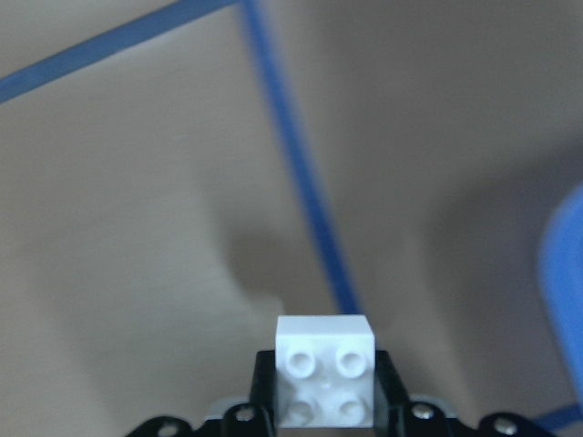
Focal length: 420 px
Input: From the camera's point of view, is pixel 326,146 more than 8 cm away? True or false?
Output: True.
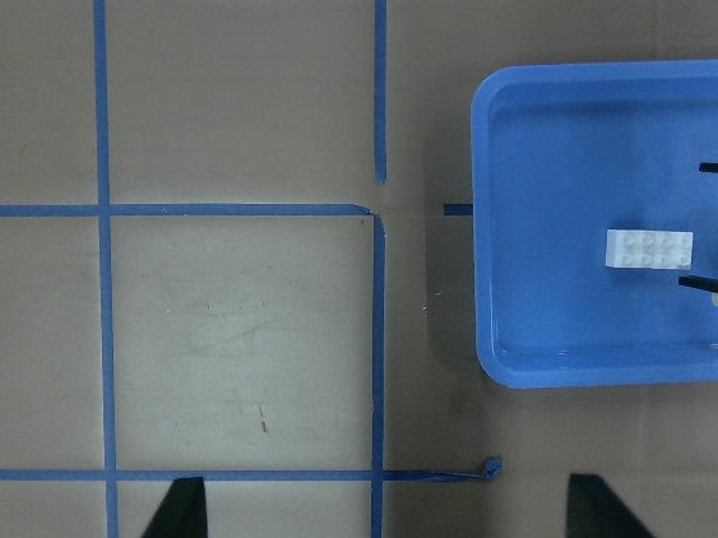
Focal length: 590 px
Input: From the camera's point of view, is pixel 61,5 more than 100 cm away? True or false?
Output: False.
